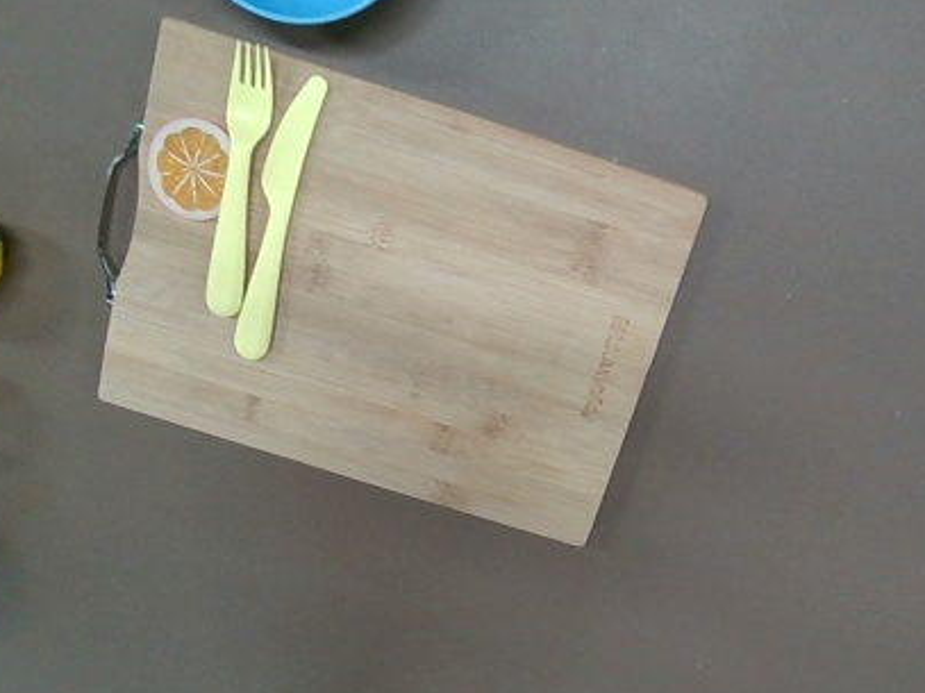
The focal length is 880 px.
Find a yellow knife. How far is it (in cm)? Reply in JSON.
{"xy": [292, 137], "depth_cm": 51.1}
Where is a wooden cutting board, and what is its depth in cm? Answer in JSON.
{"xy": [485, 273], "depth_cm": 53.6}
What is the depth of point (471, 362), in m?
0.552
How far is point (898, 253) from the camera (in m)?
0.539
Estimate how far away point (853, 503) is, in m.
0.585
